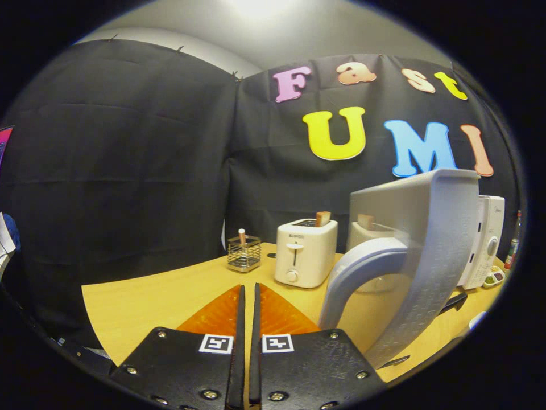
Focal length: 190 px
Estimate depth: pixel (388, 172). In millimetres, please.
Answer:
Approximately 685 millimetres
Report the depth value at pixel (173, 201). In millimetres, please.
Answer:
Approximately 820 millimetres
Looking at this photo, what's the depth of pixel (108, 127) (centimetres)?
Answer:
Approximately 52.7 centimetres
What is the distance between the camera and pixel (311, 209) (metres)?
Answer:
Approximately 0.851 metres
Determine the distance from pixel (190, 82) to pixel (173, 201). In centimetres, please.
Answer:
Approximately 86.6 centimetres
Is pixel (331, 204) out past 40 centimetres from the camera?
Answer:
Yep
